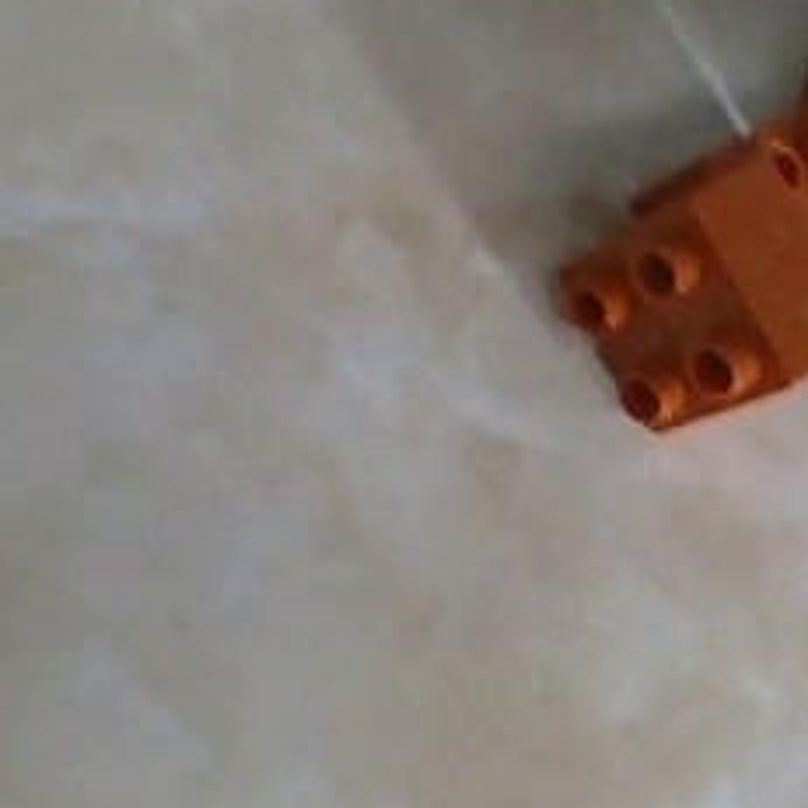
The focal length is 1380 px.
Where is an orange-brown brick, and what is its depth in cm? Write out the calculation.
Pixel: (715, 302)
Edges: (654, 210), (768, 390)
Span in pixels = √((768 - 654)² + (390 - 210)²) = 213 px
Physical span ≈ 3.1 cm
Depth = focal length · physical span / span in pixels = 1380 · 3.1 / 213 = 20.1 cm
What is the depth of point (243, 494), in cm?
19.2
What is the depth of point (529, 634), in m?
0.204
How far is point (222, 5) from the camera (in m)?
0.209
